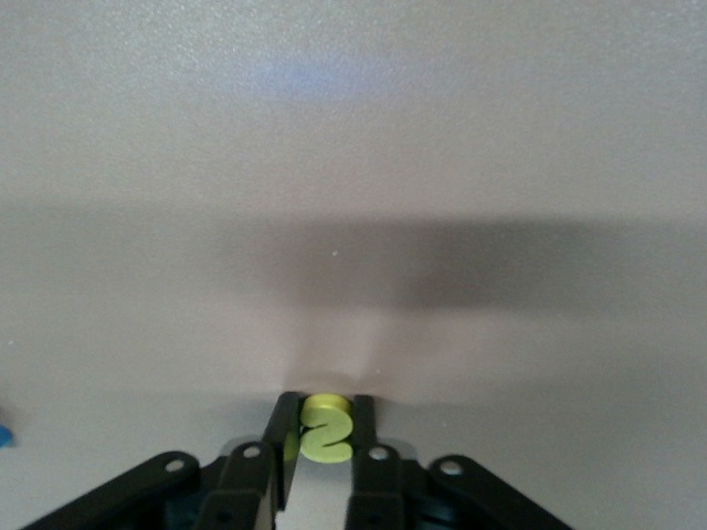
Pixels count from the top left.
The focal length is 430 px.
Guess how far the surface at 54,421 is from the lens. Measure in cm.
16.7
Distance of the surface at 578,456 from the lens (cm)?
15.8
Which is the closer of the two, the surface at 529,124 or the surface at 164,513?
surface at 164,513
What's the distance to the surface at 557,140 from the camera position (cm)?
12.8
